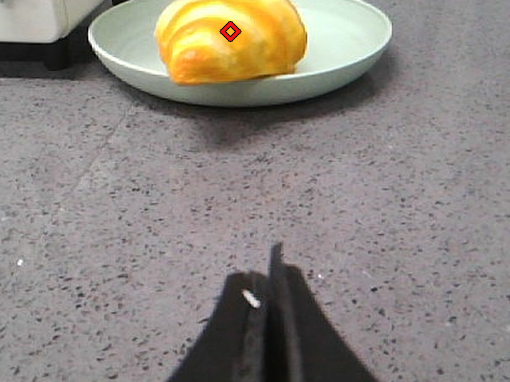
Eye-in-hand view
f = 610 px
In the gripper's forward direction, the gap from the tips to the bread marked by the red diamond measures 200 millimetres.
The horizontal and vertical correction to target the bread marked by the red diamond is 16 millimetres to the left and 20 millimetres up.
